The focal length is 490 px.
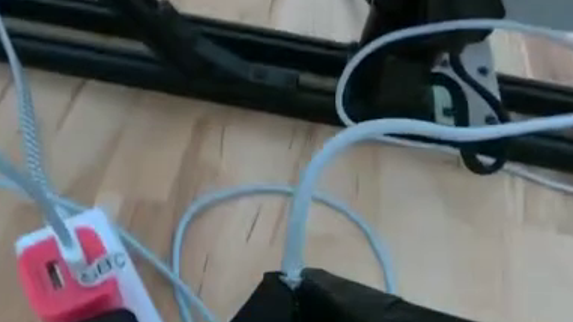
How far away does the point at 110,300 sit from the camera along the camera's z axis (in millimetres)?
179

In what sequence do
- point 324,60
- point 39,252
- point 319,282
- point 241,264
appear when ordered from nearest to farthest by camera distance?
1. point 319,282
2. point 39,252
3. point 241,264
4. point 324,60

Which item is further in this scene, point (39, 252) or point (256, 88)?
point (256, 88)

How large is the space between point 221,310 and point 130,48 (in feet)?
0.688

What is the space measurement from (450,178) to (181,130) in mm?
189

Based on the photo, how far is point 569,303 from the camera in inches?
11.71

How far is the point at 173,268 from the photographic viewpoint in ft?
0.882

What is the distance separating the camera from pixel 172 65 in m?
0.342

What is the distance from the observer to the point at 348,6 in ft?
1.539

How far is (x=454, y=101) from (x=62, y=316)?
0.285 m

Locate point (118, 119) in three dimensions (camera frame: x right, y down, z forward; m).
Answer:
(-0.118, -0.029, 0.337)

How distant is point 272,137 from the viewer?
348mm

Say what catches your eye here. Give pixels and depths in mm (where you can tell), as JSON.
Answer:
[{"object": "white USB cable", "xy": [342, 139]}, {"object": "red adapter", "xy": [83, 291], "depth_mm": 175}]

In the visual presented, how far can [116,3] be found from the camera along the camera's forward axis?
1.016 ft

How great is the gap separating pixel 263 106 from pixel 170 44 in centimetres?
7.8

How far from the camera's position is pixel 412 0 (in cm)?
30.4

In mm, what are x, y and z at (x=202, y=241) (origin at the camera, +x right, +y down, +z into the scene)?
(-50, 48, 285)

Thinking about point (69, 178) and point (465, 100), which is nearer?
point (69, 178)
